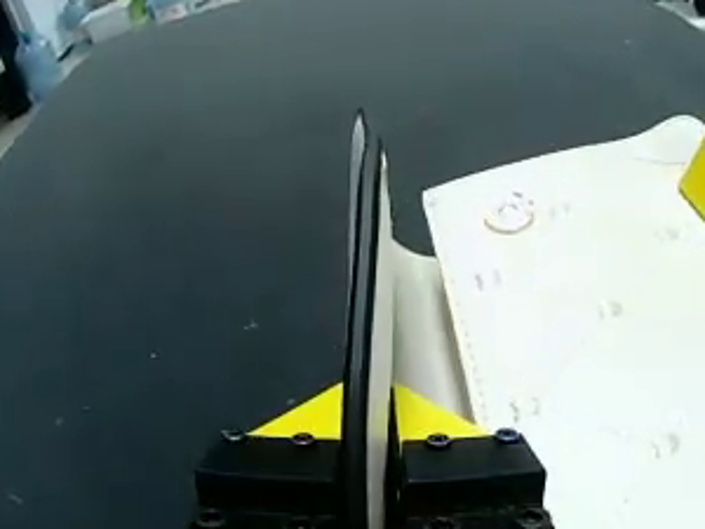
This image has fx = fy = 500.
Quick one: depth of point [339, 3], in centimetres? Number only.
49.7
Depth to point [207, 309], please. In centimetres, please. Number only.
23.3
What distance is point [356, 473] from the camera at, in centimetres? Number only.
8.8
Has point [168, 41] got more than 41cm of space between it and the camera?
yes
